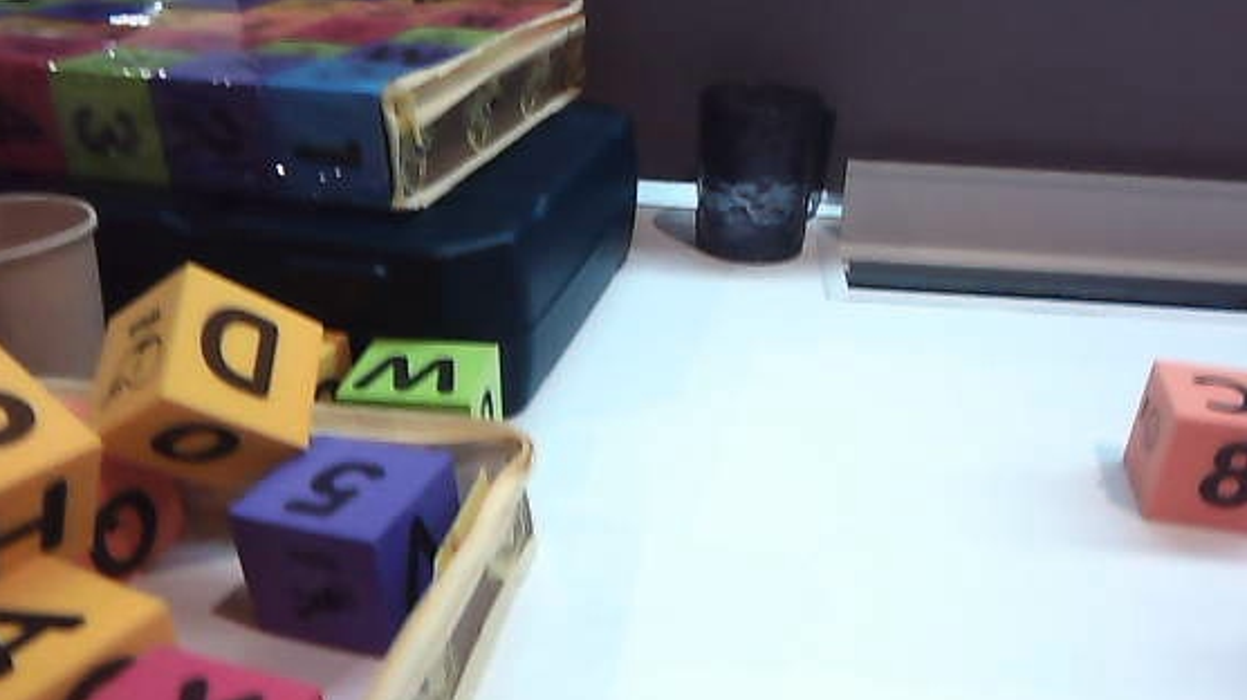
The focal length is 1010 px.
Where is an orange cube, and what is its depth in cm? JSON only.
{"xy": [1221, 436], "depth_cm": 39.8}
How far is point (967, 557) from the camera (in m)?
0.395
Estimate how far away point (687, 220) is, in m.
0.724
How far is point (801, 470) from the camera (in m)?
0.446
